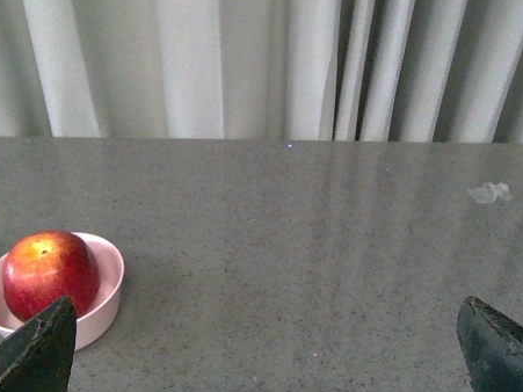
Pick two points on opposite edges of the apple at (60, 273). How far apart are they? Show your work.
Actual span ≈ 7.2 cm
Opposite edges: (3, 278), (98, 270)
Span in pixels = √((98 − 3)² + (278 − 270)²) = 95 px
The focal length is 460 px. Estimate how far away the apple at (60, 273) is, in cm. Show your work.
Distance = focal length × actual span ÷ span in pixels = 460 × 7.2 ÷ 95 = 34.9 cm
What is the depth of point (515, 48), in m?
0.591
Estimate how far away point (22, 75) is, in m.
0.695
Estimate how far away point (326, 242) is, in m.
0.490
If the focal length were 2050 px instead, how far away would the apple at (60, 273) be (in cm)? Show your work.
Distance = focal length × actual span ÷ span in pixels = 2050 × 7.2 ÷ 95 = 155.4 cm
